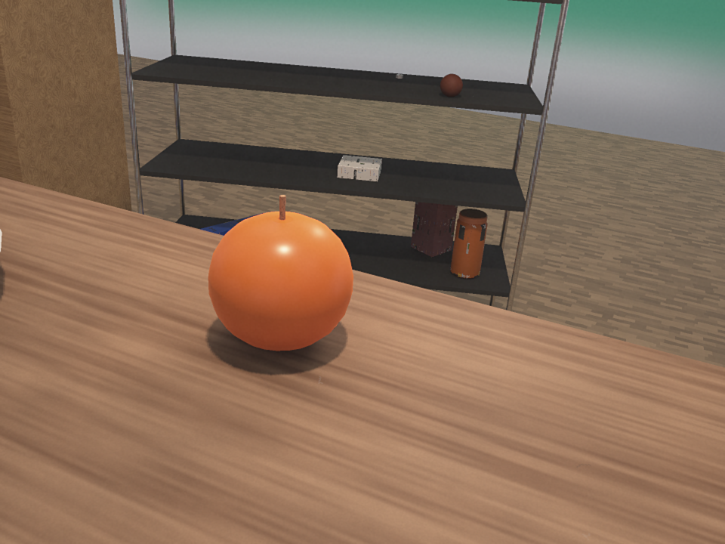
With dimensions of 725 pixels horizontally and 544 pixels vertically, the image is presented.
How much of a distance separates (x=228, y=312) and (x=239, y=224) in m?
0.038

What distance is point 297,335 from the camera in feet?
0.897

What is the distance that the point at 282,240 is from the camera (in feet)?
0.880

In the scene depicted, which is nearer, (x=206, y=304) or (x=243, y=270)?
(x=243, y=270)

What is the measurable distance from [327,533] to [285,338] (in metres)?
0.087

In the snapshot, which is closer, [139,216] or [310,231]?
[310,231]

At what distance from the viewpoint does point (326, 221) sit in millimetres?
2734

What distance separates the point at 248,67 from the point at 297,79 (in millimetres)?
147

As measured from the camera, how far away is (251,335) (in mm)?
273

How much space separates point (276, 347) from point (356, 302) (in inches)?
2.76

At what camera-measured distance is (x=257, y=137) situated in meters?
3.767

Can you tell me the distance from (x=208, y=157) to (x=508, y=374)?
4.227ft

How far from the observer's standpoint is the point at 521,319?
1.096 feet

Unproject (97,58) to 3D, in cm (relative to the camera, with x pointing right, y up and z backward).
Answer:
(-70.6, 56.7, -180.4)

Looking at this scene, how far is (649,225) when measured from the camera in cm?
292.5

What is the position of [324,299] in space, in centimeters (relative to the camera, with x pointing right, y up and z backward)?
(-1.5, -1.1, -27.1)

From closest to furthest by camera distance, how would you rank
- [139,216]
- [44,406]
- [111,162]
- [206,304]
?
1. [44,406]
2. [206,304]
3. [139,216]
4. [111,162]

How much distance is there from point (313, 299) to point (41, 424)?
0.108 metres

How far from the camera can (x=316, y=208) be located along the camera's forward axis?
2853 mm

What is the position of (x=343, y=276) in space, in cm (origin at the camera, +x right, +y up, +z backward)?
(-0.8, -0.2, -27.9)

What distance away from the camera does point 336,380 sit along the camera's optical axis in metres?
0.279

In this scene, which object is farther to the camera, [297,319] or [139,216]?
[139,216]

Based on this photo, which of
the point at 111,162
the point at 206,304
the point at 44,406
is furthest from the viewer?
the point at 111,162
